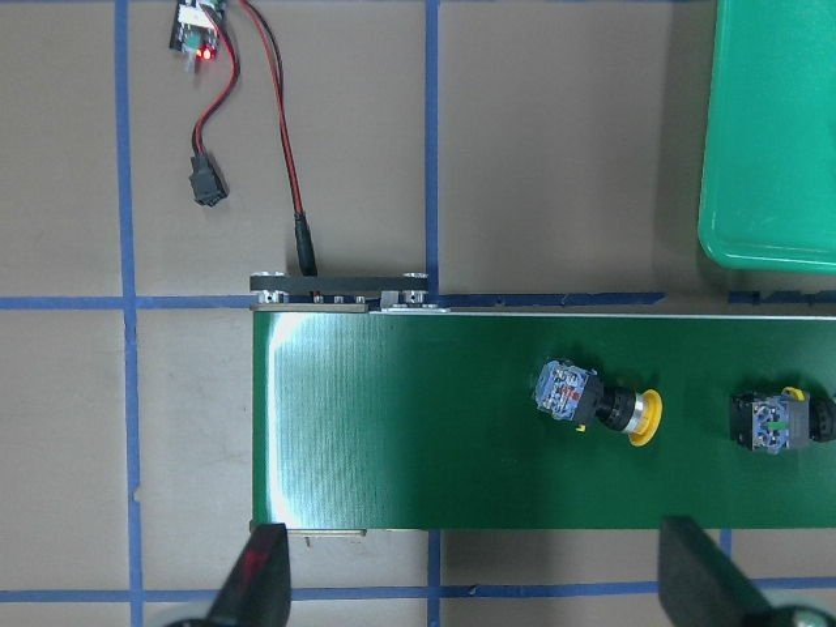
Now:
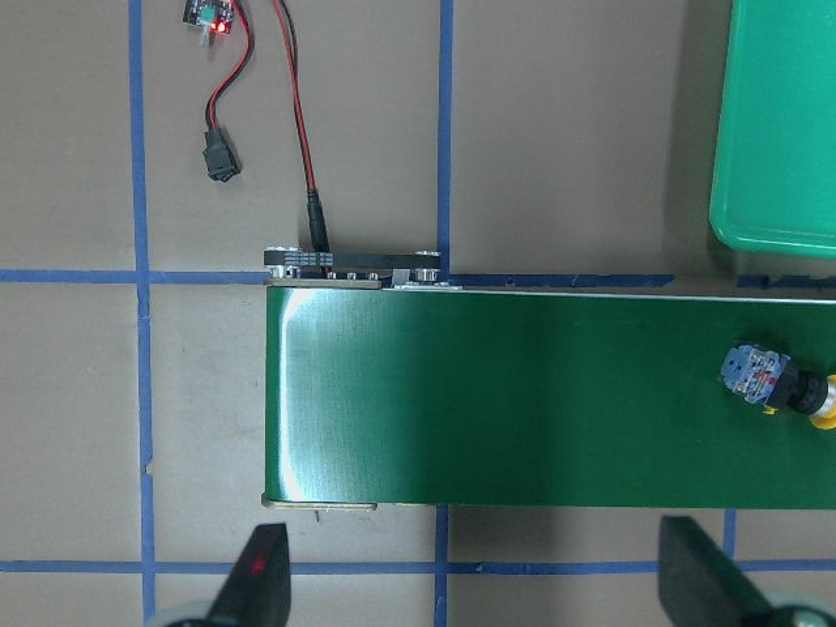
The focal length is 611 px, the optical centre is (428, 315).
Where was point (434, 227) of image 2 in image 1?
[422, 249]
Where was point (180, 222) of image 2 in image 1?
[168, 247]
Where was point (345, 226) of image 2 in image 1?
[333, 249]
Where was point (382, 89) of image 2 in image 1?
[368, 112]
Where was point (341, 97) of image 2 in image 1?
[328, 120]
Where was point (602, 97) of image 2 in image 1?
[588, 117]
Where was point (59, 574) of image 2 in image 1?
[46, 604]
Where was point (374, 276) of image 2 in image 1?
[361, 299]
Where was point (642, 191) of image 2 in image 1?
[629, 209]
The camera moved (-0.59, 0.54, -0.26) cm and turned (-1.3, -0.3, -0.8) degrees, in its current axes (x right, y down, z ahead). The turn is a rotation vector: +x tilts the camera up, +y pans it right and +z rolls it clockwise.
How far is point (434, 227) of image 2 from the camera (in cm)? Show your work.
In image 1: (422, 249)
Lens distortion: small
Corrected for the turn = (422, 249) rotated by (1.3, 0.3, 0.8) degrees = (426, 235)
Parallax in x = 426 − 434 = -8 px, too small to triangulate
Depth ≈ 47.5 cm
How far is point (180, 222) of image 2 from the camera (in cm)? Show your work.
In image 1: (168, 247)
Lens distortion: small
Corrected for the turn = (168, 247) rotated by (1.3, 0.3, 0.8) degrees = (172, 229)
Parallax in x = 172 − 180 = -8 px, too small to triangulate
Depth ≈ 47.0 cm
